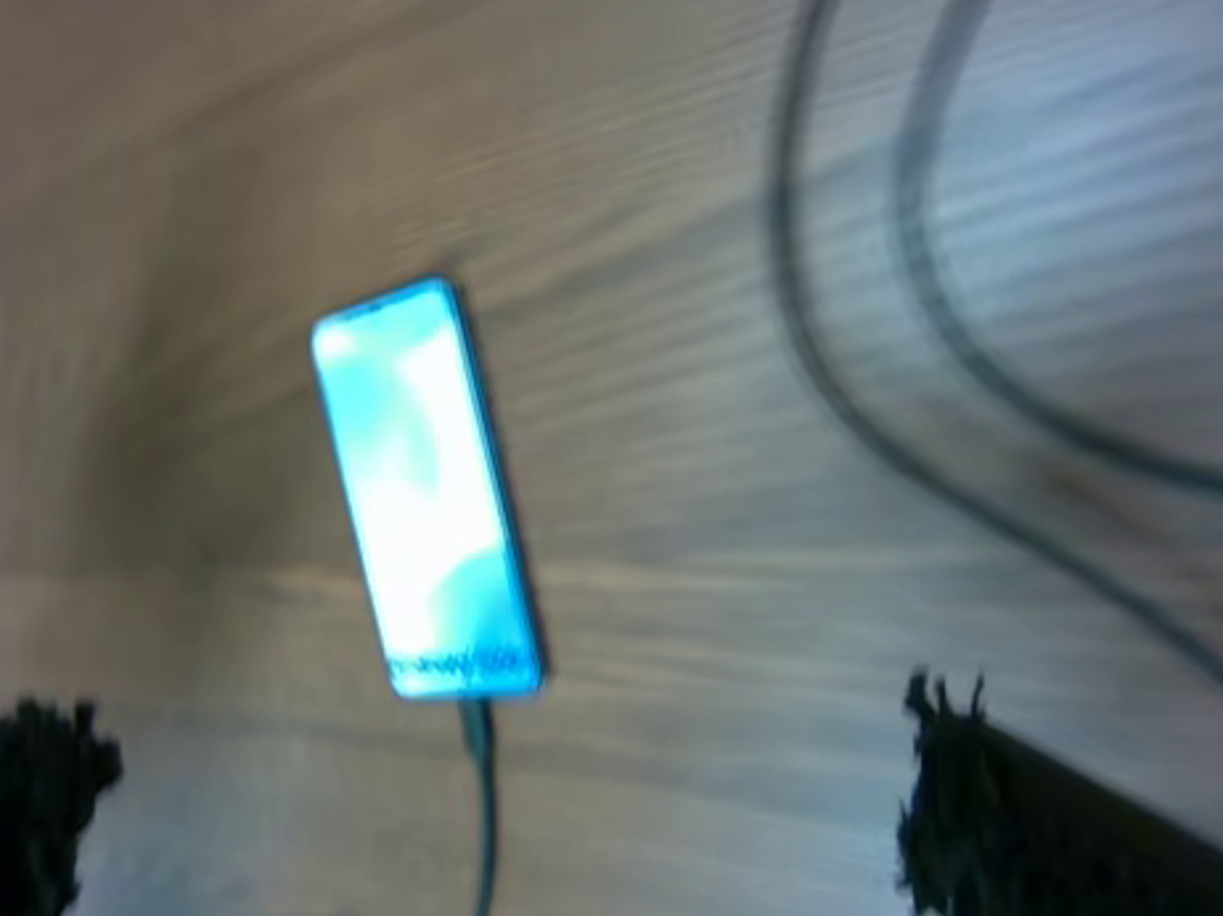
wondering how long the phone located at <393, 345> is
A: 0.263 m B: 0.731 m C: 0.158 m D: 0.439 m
C
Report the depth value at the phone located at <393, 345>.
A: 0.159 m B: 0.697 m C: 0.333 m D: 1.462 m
C
